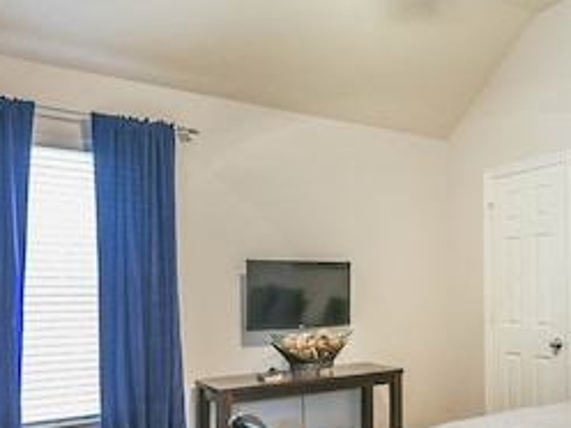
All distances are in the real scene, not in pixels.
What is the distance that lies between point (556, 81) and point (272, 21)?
1746 mm

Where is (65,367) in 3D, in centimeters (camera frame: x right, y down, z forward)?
(-113, 83, 325)

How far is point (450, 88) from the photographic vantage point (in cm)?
417

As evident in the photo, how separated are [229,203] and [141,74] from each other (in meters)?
0.84

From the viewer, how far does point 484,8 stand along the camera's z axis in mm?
3666

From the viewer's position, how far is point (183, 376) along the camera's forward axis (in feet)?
11.0

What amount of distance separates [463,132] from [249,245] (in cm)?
187

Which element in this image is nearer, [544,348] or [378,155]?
[544,348]

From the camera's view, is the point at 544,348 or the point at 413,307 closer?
the point at 544,348

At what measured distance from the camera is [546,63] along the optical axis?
144 inches

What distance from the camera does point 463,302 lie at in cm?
424

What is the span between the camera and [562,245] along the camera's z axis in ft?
11.2

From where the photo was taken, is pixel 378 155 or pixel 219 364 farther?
pixel 378 155

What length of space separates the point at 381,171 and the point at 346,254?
26.7 inches

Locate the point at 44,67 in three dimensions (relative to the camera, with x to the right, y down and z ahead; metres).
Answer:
(-1.20, -0.72, 3.41)

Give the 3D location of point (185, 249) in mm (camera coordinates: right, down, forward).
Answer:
(-548, 235, 3570)

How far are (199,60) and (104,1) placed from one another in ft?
1.89

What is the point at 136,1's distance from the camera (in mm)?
3188

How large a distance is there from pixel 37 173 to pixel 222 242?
1.02m

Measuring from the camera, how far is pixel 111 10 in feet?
10.5

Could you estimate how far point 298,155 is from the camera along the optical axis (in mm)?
4007
